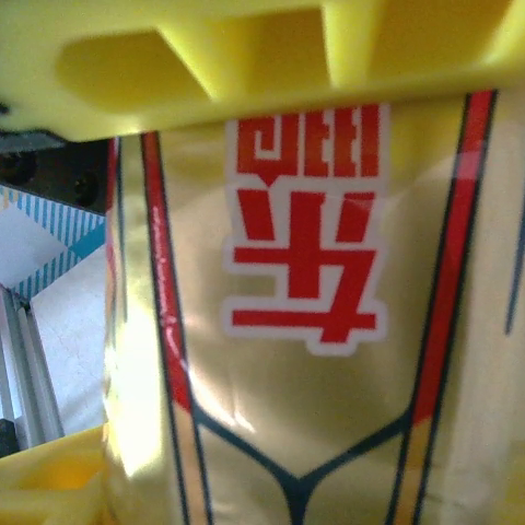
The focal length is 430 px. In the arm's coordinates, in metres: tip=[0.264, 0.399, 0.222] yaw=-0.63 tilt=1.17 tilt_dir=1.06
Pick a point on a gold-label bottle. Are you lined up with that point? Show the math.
Gold-label bottle: pixel (304, 372)
Going straight down, the gripper lands at: (327, 426)
Offset right in the image ≈ 0.009 m (as if seen from straight overhead; perspective puts the point's pixel left of the landing spot)
Offset up in the image ≈ -0.008 m (as if seen from straight overhead; perspective puts the point's pixel above the landing spot)
Image right, in the arm's axes = (cos(yaw), sin(yaw)) = (cos(-0.63), sin(-0.63)) = (0.808, -0.589)
Image up, in the arm's axes = (-sin(yaw), cos(yaw)) = (0.589, 0.808)
Move = offset right * image right + offset up * image up = 0.009 * (0.808, -0.589) + (-0.008) * (0.589, 0.808) = (0.003, -0.012) m
Goal = tip + move = (0.264, 0.399) + (0.003, -0.012) = (0.267, 0.387) m
Distance to move = sqrt(0.003^2 + (-0.012)^2) = 0.012 m
Lined up (within 0.02 m)? 0.012 < 0.02, so yes
